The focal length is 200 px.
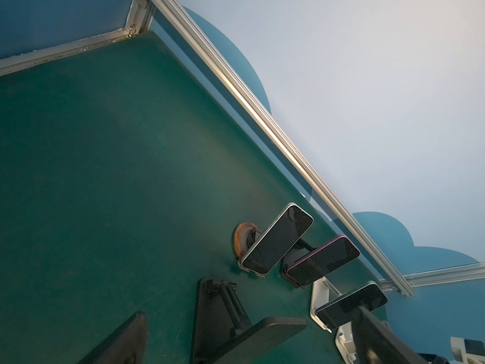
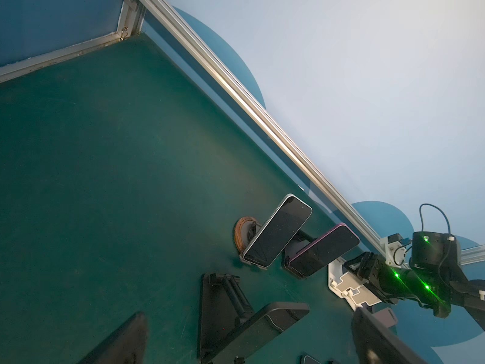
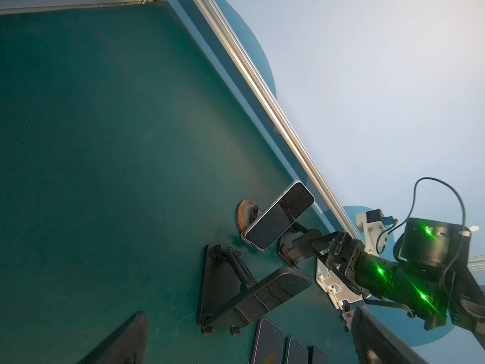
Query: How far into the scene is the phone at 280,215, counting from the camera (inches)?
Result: about 14.9 inches
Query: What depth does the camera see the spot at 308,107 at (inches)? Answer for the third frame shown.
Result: about 21.1 inches
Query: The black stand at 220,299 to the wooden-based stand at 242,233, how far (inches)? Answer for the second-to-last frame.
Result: about 4.7 inches
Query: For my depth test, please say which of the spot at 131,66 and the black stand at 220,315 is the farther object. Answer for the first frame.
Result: the spot at 131,66
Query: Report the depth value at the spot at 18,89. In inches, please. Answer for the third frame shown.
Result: about 9.0 inches
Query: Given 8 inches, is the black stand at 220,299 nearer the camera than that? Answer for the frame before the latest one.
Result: nope
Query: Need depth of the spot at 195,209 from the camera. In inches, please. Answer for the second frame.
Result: about 14.3 inches
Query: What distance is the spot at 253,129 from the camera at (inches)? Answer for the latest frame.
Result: about 22.4 inches
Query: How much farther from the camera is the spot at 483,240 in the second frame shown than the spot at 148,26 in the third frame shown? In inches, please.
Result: 8.0 inches
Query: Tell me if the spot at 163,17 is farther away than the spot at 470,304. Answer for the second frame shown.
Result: yep
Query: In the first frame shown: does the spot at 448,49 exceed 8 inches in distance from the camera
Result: yep
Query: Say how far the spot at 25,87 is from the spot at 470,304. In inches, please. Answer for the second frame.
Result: about 26.8 inches
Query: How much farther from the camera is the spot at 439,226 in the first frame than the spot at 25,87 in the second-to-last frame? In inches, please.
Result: 11.8 inches
